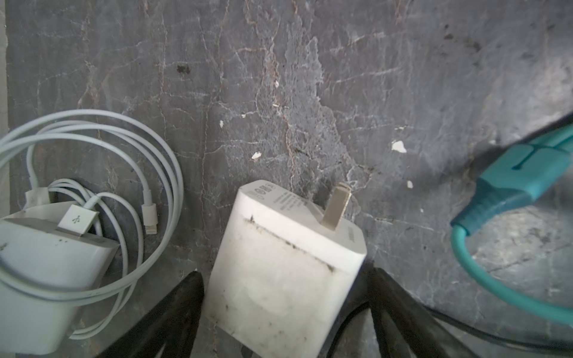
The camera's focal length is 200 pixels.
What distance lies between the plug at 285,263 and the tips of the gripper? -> 0.024 m
